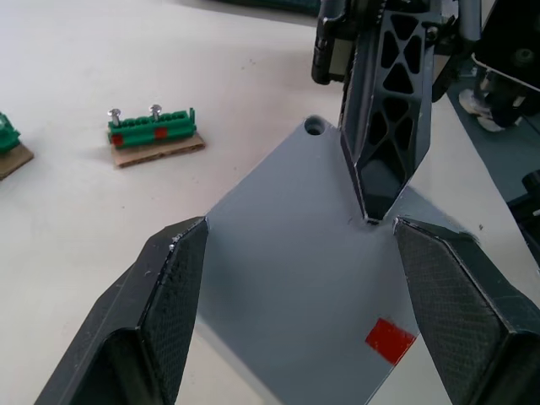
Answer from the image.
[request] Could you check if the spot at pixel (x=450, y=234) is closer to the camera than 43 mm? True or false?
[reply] False
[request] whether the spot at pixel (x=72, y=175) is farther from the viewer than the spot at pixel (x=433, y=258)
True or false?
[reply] True
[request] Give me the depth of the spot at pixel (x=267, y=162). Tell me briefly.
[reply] Around 112 mm.
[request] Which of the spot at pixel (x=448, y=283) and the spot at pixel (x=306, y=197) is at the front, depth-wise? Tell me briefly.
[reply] That's the spot at pixel (x=448, y=283).
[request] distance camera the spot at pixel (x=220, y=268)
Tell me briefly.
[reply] Approximately 97 mm.
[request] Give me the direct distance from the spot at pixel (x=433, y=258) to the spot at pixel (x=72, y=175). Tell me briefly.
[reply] Best guess: 180 mm.
